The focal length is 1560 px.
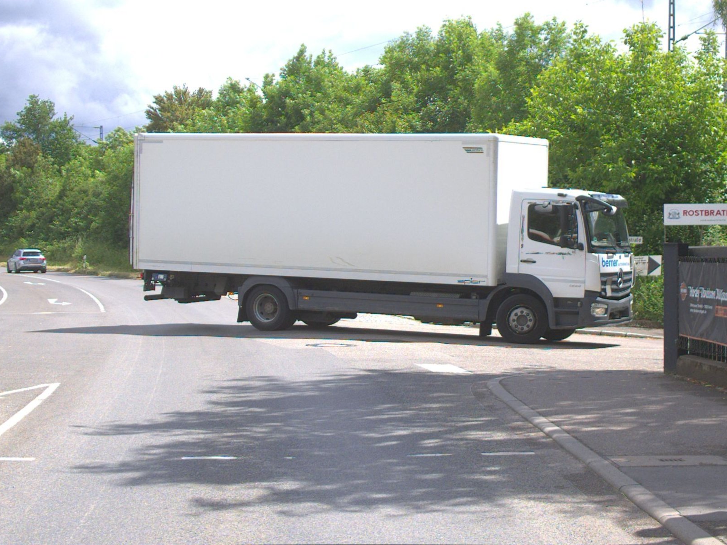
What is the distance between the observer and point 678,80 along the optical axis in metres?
36.6

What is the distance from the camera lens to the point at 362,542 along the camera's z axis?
8020 millimetres

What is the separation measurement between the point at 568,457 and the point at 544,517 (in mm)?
2470

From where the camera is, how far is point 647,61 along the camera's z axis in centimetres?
3514

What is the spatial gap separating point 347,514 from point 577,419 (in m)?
4.61

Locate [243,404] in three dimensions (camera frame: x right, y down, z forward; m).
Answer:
(-1.13, 1.24, 14.61)

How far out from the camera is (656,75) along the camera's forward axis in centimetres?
3528

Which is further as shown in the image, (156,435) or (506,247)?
(506,247)

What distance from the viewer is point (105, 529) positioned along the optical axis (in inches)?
327

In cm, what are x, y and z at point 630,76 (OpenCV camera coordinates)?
(605, -441, 3527)

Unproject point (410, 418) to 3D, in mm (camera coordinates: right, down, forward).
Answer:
(399, 1243, 13316)

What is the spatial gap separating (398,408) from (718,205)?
20775 mm

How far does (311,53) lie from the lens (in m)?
63.4

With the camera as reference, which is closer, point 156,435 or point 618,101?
point 156,435

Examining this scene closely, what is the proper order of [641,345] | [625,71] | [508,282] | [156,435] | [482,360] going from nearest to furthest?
[156,435]
[482,360]
[508,282]
[641,345]
[625,71]

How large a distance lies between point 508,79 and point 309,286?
13.8 meters

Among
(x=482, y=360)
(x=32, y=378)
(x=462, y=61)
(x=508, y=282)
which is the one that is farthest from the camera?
(x=462, y=61)

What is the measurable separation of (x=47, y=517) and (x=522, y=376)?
34.6 ft

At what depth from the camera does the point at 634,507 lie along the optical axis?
29.4 ft

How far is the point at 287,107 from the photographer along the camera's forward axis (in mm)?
62539

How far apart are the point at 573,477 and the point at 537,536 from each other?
192cm

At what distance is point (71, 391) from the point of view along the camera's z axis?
52.4ft

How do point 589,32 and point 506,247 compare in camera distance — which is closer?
point 506,247
